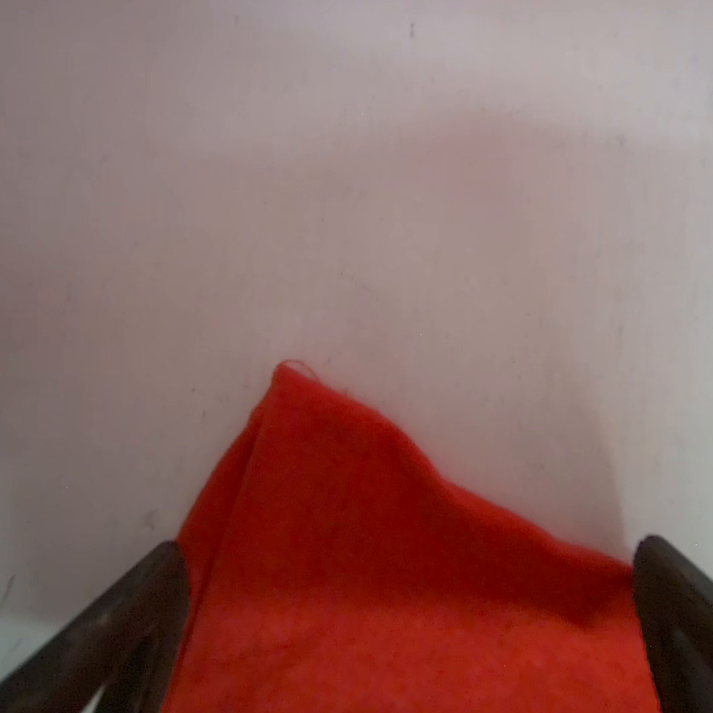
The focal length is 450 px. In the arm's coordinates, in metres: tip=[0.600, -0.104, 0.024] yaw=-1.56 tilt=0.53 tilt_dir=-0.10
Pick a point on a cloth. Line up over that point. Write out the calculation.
Cloth: pixel (385, 582)
Where the gripper would land: (397, 563)
Gap right in the image ≈ -0.003 m
Gap up in the image ≈ -0.004 m
Image right, in the arm's axes = (cos(yaw), sin(yaw)) = (cos(-1.56), sin(-1.56)) = (0.011, -1.000)
Image up, in the arm's axes = (-sin(yaw), cos(yaw)) = (1.000, 0.011)
Move = gap right × image right + gap up × image up = -0.003 × (0.011, -1.000) + (-0.004) × (1.000, 0.011) = (-0.004, 0.003) m
Target = tip + move = (0.600, -0.104) + (-0.004, 0.003) = (0.596, -0.101) m
Length of the move = √((-0.004)² + 0.003²) = 0.005 m
Lined up to begin with (within 0.02 m)? 0.005 < 0.02, so yes
